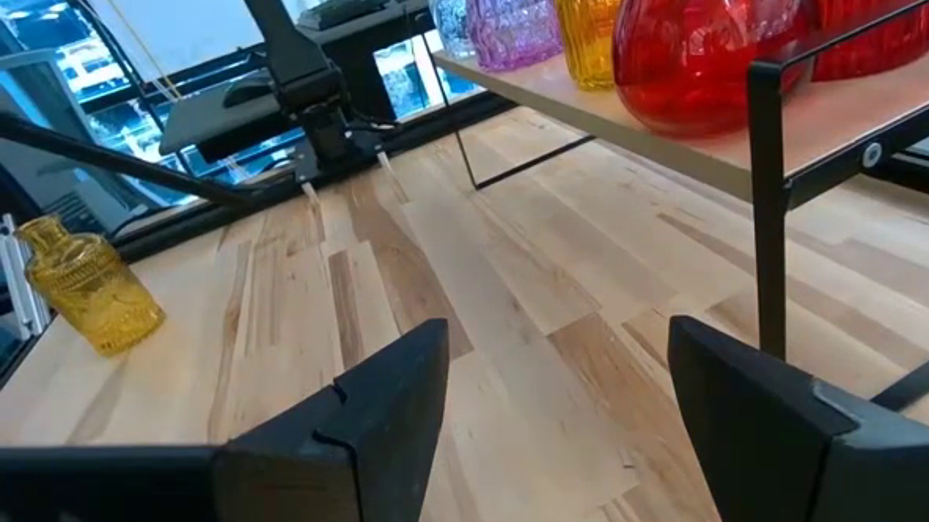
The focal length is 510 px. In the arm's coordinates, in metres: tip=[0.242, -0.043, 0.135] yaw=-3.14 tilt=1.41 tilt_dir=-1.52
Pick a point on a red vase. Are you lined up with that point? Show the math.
Red vase: pixel (708, 16)
Where the gripper would land, going straight down: below the image
Error right in the image ≈ 0.063 m
Error up in the image ≈ 0.092 m
Image right, in the arm's axes = (cos(yaw), sin(yaw)) = (cos(-3.14), sin(-3.14)) = (-1.000, -0.002)
Image up, in the arm's axes = (-sin(yaw), cos(yaw)) = (0.002, -1.000)
Move = error right × image right + error up × image up = 0.063 × (-1.000, -0.002) + 0.092 × (0.002, -1.000) = (-0.063, -0.092) m
Target = tip + move = (0.242, -0.043) + (-0.063, -0.092) = (0.179, -0.135) m
Distance to move = √((-0.063)² + (-0.092)²) = 0.112 m
Lined up (within 0.02 m)? 0.112 ≥ 0.02, so no
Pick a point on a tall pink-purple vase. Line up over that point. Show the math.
Tall pink-purple vase: pixel (511, 14)
Where the gripper would land, going straight down: below the image
Error right in the image ≈ -0.003 m
Error up in the image ≈ 0.272 m
Image right, in the arm's axes = (cos(yaw), sin(yaw)) = (cos(-3.14), sin(-3.14)) = (-1.000, -0.002)
Image up, in the arm's axes = (-sin(yaw), cos(yaw)) = (0.002, -1.000)
Move = error right × image right + error up × image up = -0.003 × (-1.000, -0.002) + 0.272 × (0.002, -1.000) = (0.004, -0.272) m
Target = tip + move = (0.242, -0.043) + (0.004, -0.272) = (0.246, -0.315) m
Distance to move = √(0.004² + (-0.272)²) = 0.272 m
Lined up before the move (within 0.02 m)? 0.272 ≥ 0.02, so no
